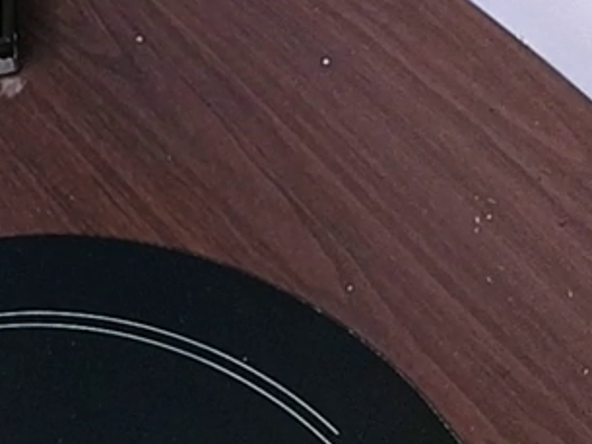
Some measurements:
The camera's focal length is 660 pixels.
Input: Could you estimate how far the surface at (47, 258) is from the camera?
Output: 13.2 in
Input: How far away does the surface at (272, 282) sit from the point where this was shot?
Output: 13.9 in
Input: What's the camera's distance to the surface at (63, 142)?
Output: 14.6 in
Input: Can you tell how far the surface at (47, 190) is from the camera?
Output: 14.0 in
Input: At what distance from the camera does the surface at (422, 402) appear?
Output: 13.1 in
